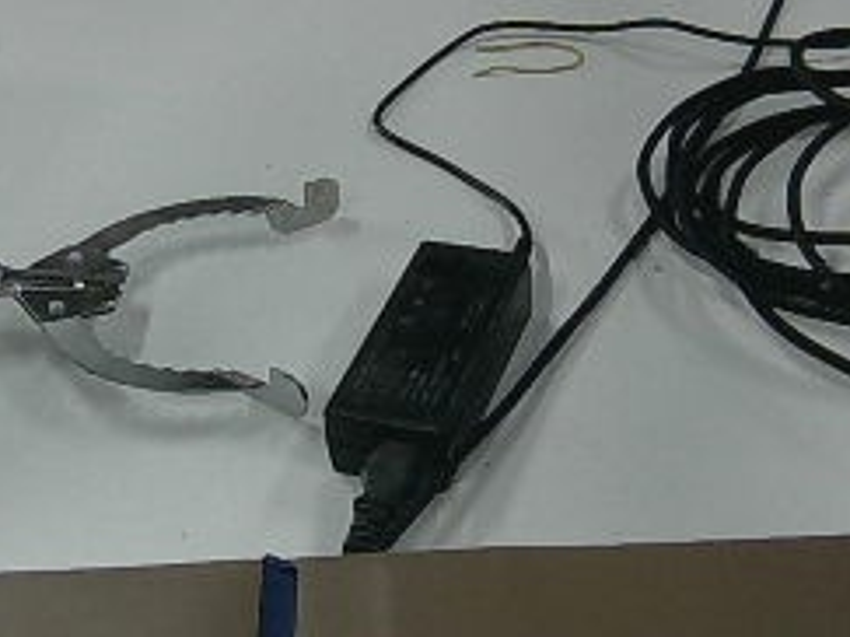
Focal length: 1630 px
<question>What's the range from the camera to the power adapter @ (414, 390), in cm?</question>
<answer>56.5 centimeters.</answer>
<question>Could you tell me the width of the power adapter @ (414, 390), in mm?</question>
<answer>50 millimeters.</answer>
